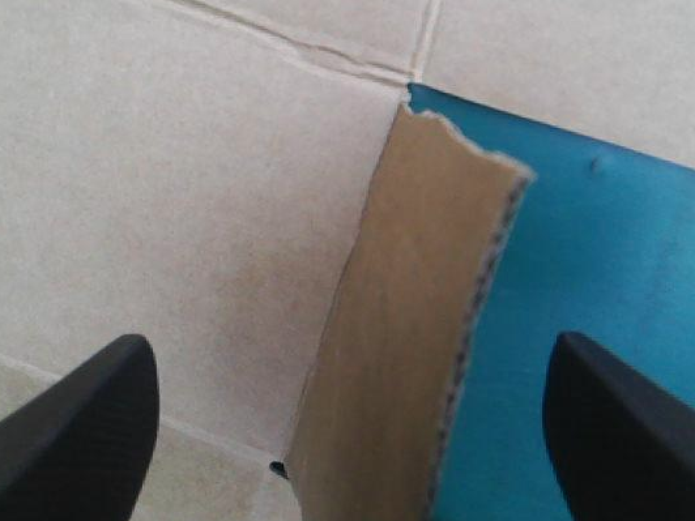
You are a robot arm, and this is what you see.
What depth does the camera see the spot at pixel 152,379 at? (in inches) 4.8 in
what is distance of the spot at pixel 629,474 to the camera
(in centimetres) 9.4 cm
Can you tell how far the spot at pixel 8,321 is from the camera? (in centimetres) 19.1 cm
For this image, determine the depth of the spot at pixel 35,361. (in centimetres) 19.4 cm
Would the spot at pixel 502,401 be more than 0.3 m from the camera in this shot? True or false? False
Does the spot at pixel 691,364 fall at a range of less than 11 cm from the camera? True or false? False
